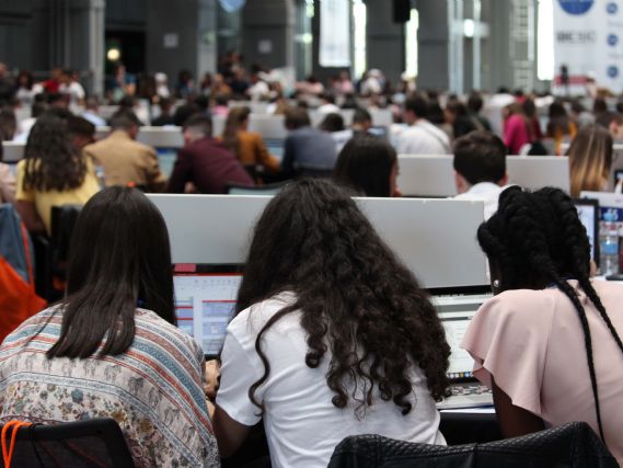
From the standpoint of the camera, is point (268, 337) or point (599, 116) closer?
point (268, 337)

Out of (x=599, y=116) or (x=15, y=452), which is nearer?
(x=15, y=452)

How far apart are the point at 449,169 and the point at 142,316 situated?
4121 mm

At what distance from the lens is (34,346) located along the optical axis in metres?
2.78

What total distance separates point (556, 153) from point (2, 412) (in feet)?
28.2

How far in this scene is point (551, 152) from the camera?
427 inches

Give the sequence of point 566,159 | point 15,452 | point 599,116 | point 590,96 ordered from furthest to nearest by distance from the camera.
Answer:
point 590,96 > point 599,116 > point 566,159 > point 15,452

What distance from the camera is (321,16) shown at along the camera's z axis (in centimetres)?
3612

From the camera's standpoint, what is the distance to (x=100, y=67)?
27671mm

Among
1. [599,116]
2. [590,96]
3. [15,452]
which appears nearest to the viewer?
[15,452]

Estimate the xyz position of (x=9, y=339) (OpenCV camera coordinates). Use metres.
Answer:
(-0.68, 0.24, 2.85)

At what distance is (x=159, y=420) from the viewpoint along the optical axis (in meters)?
2.75

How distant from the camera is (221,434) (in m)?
2.86

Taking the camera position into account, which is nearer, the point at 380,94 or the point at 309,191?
the point at 309,191

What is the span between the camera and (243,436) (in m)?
2.85

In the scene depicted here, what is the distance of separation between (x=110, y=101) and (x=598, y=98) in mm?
10145

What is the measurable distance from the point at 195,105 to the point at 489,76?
96.3ft

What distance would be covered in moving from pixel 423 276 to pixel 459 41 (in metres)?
35.9

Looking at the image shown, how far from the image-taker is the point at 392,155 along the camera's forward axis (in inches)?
228

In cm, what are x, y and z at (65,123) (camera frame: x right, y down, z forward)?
(-147, -66, 754)

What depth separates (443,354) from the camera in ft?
9.40

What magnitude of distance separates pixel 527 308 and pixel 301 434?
0.58 meters

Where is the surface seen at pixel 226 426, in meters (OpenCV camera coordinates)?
(-0.19, 0.43, 2.83)
